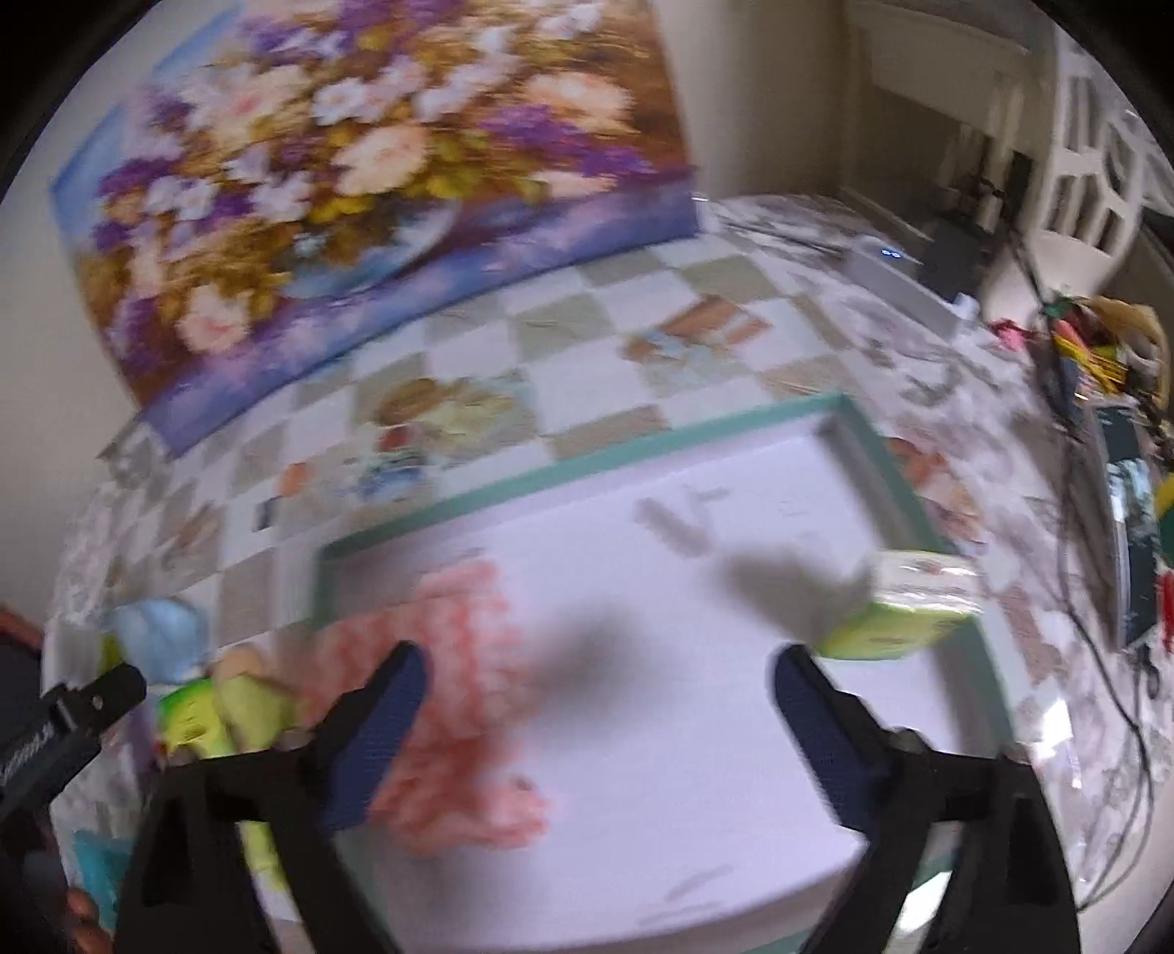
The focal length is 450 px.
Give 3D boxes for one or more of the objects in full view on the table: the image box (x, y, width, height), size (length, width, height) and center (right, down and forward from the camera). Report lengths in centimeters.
- yellow green package: [817, 551, 165, 109]; [5.3, 2.9, 6.7]; [12.0, 5.4, 14.4] cm

